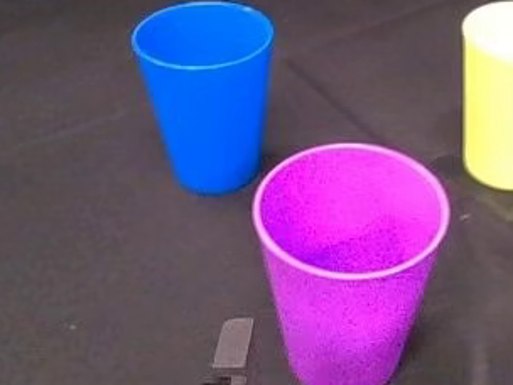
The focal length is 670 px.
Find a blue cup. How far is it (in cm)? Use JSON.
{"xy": [201, 49], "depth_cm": 34.0}
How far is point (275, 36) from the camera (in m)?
0.473
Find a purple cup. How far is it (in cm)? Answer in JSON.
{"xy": [348, 216], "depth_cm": 25.2}
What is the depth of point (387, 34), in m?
0.479
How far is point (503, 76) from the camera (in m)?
0.302
